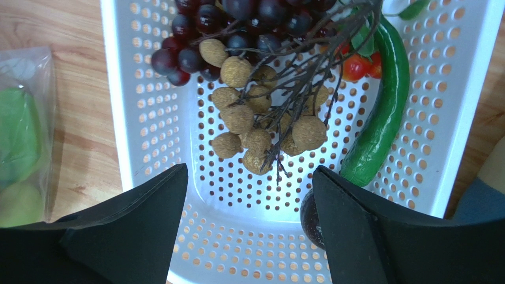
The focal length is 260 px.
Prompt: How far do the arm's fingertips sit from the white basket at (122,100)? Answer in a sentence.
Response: Right now, the white basket at (122,100) is 10.7 cm from the gripper tips.

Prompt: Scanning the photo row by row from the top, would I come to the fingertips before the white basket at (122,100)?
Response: No.

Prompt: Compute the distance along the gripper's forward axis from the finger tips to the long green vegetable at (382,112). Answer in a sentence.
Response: The approach depth from the fingertips to the long green vegetable at (382,112) is about 6.9 cm.

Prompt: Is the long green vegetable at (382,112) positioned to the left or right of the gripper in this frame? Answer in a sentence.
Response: The lateral correction needed for the long green vegetable at (382,112) is to the right.

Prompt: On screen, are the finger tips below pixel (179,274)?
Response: No.

